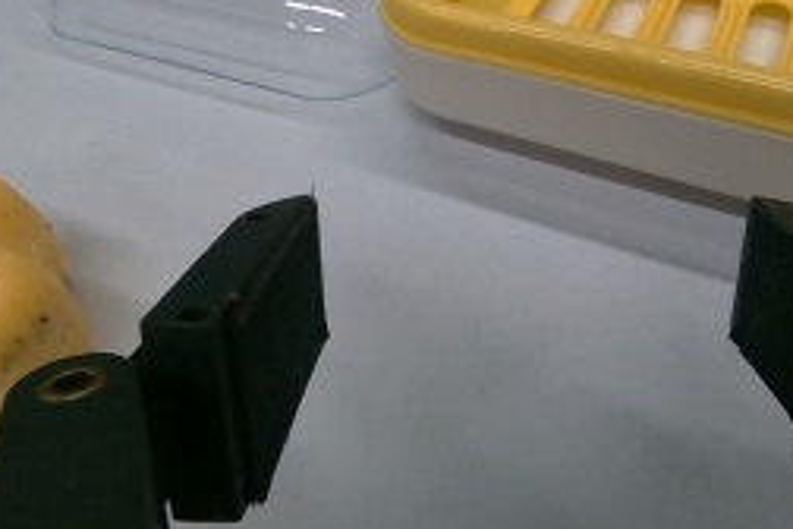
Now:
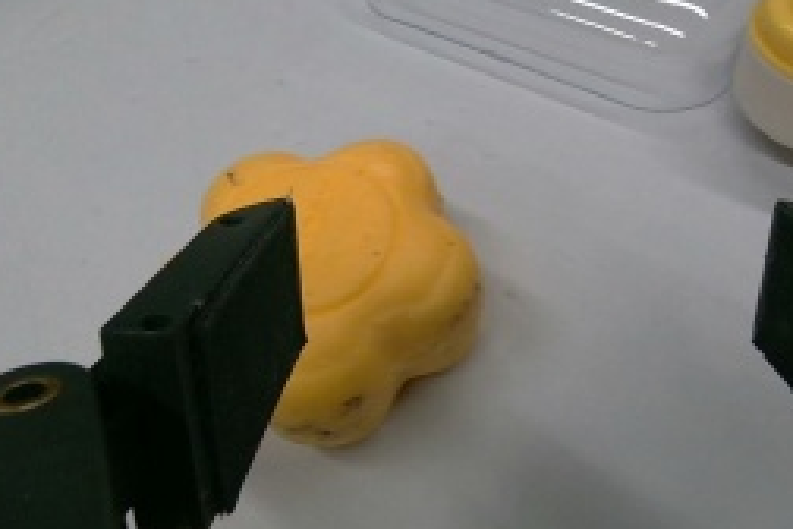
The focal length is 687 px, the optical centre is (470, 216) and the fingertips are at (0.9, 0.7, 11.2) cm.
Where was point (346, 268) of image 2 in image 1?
out of view
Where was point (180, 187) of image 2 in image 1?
out of view
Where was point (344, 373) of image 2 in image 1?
out of view
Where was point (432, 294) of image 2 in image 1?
out of view
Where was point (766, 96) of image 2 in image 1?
[404, 69]
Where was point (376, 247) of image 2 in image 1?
out of view
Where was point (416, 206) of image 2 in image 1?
out of view
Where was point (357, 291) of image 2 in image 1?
out of view
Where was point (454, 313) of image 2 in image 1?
[2, 354]
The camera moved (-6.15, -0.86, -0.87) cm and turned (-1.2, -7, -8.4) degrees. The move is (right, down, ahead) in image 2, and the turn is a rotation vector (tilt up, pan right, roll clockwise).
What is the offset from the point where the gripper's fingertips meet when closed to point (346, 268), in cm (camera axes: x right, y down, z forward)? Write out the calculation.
Same point in image 1: out of view, so can't triangulate
Depth by eye ≈ 12.6 cm
Right of the camera = (x - centre x) × depth / focal length = (346 - 470) × 12.6 / 687 = -2.3 cm
Down from the camera = (y - centre y) × depth / focal length = (268 - 216) × 12.6 / 687 = 1.0 cm
From the fingertips = (right, down, depth) - fingertips = (-2.3, 1.0, 12.6) - (0.9, 0.7, 11.2) = (-3.2, 0.3, 1.4) cm
Is that point where the fingertips would close? maybe
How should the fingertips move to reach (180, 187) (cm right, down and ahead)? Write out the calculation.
Same point in image 1: out of view, so can't triangulate
Depth by eye ≈ 19.3 cm
Right of the camera = (x - centre x) × depth / focal length = (180 - 470) × 19.3 / 687 = -8.1 cm
Down from the camera = (y - centre y) × depth / focal length = (187 - 216) × 19.3 / 687 = -0.8 cm
From the fingertips = (right, down, depth) - fingertips = (-8.1, -0.8, 19.3) - (0.9, 0.7, 11.2) = (-9.0, -1.5, 8.1) cm
Is that point where the fingertips would close? no
